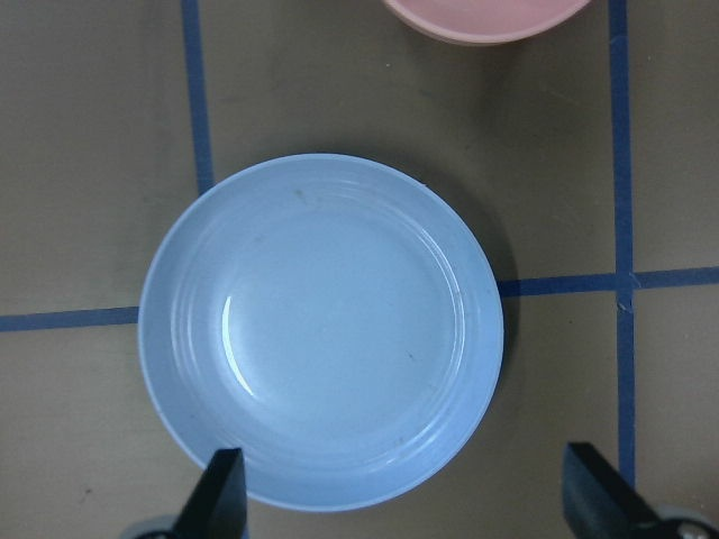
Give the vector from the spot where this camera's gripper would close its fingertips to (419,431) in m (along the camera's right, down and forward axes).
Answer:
(0.021, 0.038, 0.148)

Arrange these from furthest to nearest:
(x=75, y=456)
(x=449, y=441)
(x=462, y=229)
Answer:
(x=75, y=456)
(x=449, y=441)
(x=462, y=229)

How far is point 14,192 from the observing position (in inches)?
12.03

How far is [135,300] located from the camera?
31.1cm

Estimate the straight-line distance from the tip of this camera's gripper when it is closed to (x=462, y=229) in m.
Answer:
0.15

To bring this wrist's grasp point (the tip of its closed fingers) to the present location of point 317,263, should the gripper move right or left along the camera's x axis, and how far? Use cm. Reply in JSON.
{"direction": "left", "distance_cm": 3.9}

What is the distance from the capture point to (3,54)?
11.71 inches

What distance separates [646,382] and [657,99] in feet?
0.54

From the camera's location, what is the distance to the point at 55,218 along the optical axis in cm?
30.7

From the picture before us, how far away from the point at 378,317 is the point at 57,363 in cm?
19.8

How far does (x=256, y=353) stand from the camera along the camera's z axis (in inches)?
12.08

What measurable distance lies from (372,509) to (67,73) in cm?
31.6

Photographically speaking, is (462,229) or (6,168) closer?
(462,229)

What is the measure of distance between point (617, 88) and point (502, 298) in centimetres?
13.4

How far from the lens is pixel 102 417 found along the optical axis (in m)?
0.32

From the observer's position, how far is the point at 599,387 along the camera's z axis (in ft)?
1.01

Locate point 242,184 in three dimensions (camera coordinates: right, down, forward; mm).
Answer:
(-68, -45, 285)

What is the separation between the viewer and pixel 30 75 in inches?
11.74

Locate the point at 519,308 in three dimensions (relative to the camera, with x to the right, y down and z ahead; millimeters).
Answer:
(90, 25, 305)

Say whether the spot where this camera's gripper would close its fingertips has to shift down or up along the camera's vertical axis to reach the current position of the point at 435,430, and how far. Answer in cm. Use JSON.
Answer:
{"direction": "down", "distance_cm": 3.7}

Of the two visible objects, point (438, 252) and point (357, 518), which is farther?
point (357, 518)

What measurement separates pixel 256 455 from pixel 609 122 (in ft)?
0.92

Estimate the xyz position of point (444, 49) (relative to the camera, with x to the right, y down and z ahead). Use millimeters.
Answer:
(44, -121, 291)

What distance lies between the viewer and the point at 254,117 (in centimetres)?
29.8

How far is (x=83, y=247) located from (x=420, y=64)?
224mm

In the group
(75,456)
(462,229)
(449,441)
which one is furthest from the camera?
(75,456)

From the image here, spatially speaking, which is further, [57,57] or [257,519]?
[257,519]
